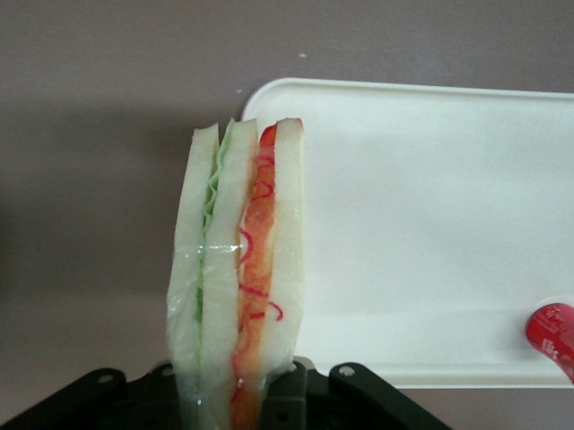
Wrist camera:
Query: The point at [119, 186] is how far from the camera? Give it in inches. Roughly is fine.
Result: 10 inches.
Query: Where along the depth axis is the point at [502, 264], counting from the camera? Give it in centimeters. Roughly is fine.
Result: 30 centimeters.
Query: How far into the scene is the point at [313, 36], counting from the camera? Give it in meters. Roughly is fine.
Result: 0.24 meters.
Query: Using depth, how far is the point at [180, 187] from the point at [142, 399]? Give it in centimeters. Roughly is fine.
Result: 19 centimeters.
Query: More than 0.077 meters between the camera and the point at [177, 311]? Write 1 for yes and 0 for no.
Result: 1
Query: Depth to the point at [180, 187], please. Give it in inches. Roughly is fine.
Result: 11 inches.
